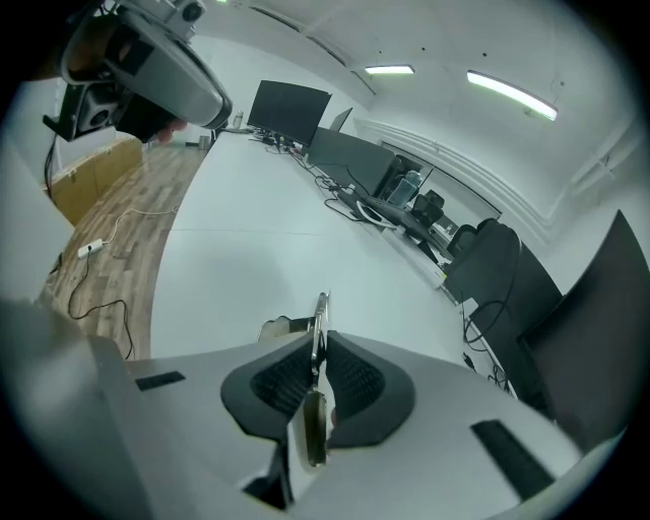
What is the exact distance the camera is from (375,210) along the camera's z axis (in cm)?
55.6

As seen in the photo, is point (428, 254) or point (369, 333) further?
point (428, 254)

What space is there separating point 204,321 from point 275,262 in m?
0.116

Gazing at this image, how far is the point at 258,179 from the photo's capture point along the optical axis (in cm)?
40.3

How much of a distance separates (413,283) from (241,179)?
527mm

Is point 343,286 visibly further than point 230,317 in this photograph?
Yes

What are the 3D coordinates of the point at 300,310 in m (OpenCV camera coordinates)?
(-0.031, 0.062, 0.172)

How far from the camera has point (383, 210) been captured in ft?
1.492

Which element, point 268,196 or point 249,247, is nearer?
point 249,247

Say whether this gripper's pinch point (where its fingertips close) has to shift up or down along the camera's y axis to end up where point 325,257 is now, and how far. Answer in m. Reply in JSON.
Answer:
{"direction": "up", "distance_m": 0.053}

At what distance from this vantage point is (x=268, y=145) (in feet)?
3.086

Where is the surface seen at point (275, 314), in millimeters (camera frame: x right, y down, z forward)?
(-55, 62, 155)

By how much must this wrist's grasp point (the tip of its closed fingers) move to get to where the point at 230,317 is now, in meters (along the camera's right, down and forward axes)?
(-0.088, 0.006, 0.024)

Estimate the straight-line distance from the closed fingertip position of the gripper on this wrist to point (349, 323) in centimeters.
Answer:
9.4

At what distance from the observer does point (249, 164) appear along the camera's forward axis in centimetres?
48.1

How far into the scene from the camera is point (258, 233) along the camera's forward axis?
9.32 inches

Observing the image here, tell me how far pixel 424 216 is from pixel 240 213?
9.269 feet

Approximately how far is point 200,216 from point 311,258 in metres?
0.197

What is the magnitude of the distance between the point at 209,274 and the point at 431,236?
1.696ft

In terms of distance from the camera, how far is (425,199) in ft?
7.184

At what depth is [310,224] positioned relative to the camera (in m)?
0.328

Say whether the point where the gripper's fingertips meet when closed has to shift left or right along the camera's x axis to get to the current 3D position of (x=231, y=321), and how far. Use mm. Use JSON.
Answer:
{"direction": "left", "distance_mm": 85}

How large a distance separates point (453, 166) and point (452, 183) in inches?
16.68

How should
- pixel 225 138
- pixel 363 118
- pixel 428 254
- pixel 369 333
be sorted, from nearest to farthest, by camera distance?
pixel 369 333, pixel 428 254, pixel 225 138, pixel 363 118

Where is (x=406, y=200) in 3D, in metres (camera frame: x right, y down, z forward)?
(0.383, -0.272, 0.654)

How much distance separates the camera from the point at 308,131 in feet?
2.634

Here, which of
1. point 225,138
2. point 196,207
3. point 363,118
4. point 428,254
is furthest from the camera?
point 363,118
